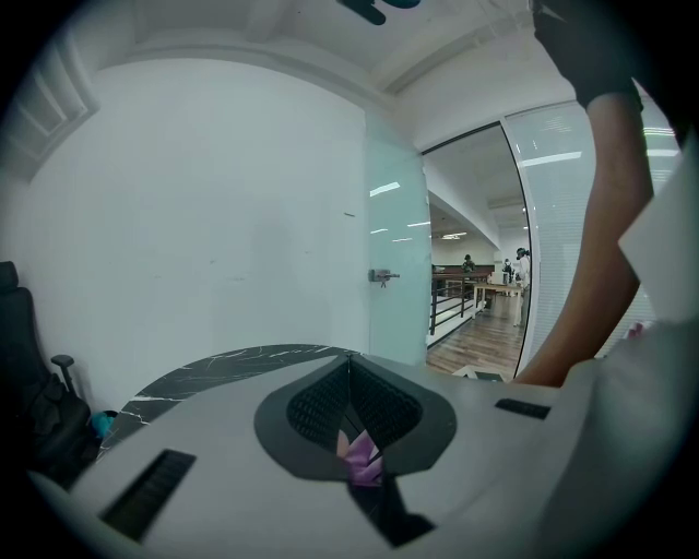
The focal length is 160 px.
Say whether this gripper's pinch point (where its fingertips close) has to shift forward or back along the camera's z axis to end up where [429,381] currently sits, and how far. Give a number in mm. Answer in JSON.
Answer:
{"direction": "back", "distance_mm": 42}

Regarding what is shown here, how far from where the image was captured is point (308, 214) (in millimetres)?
884

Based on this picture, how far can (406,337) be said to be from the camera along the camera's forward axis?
4.340 feet

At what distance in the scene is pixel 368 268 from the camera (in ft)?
3.649

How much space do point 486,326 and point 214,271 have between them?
4.188 m

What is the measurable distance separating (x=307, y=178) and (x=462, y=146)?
2006mm

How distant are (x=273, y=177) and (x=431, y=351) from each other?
2.701 meters

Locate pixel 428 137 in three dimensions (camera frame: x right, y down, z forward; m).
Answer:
(0.864, -1.504, 1.337)

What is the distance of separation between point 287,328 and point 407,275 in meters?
0.985

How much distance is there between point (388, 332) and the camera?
1.203m

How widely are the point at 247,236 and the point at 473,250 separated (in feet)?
15.680

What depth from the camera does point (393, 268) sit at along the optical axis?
4.036 feet

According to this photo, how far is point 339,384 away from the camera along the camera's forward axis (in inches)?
3.54

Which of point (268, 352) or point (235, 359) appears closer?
point (235, 359)

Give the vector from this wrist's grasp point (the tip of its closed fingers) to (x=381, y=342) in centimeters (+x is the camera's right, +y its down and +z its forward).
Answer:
(24.6, 43.1, 106.2)

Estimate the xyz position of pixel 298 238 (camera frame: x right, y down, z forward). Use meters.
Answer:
(-0.266, -0.213, 0.865)

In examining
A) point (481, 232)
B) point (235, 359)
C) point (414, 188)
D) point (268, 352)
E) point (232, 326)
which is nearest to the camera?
point (235, 359)

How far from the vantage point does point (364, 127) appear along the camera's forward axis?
1.031m

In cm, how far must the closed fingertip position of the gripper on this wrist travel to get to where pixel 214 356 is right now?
70.2

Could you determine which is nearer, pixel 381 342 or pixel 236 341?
pixel 236 341

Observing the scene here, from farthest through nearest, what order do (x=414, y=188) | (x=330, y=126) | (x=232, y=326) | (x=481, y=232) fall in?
(x=481, y=232), (x=414, y=188), (x=330, y=126), (x=232, y=326)

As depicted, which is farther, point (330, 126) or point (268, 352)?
point (330, 126)

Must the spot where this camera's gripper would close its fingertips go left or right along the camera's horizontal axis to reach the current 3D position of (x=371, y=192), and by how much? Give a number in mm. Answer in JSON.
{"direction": "right", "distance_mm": 166}

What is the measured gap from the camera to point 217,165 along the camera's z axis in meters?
0.599

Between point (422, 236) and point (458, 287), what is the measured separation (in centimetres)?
268.1

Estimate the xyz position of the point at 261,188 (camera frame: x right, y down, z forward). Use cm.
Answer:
(-44.5, -46.3, 73.7)

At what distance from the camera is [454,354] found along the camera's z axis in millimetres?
1999
